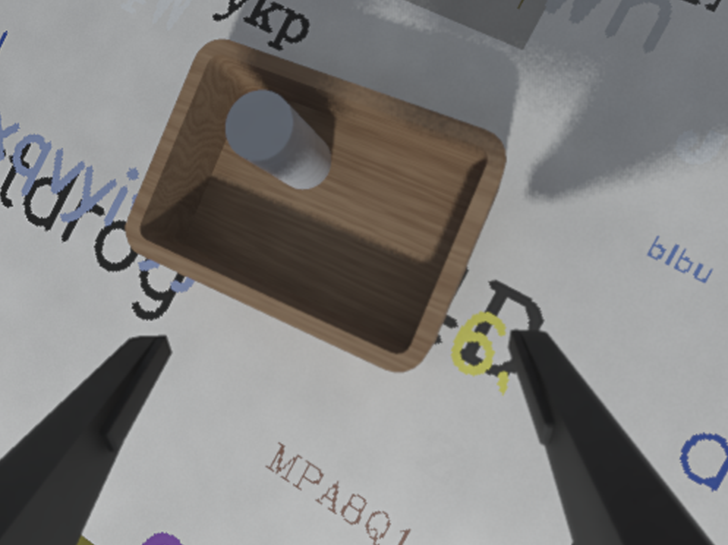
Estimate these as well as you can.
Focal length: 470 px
(1) am i right that the cylinder at [277, 139] is further from camera than the tray at [333, 227]
Solution: No
(2) Report the depth value at the point at [614, 383]. Round it.
Solution: 14cm
(3) What is the distance between the camera and the point at [309, 492]? Round it.
Solution: 16cm
(4) Seen from the camera, which is farther off, the point at [107, 544] or the point at [687, 295]?
Solution: The point at [107, 544]
(5) What's the camera's distance to the point at [608, 142]? Round it.
Solution: 14cm
(6) The point at [617, 34]: more than 9.6cm from the lens or not?
Solution: Yes
(7) Work out how far the cylinder at [277, 139] is from the tray at [333, 227]. Round it.
Solution: 4cm
